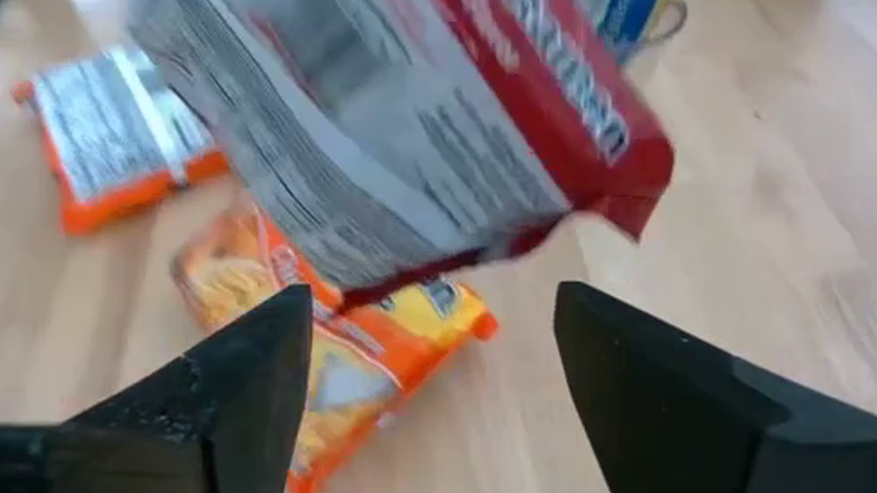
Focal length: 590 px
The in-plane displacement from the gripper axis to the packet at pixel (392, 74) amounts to 0.8cm to the left and 4.0cm up.
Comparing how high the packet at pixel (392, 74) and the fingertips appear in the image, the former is higher.
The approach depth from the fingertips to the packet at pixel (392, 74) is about 1.6cm.
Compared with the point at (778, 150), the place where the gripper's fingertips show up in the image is lower.
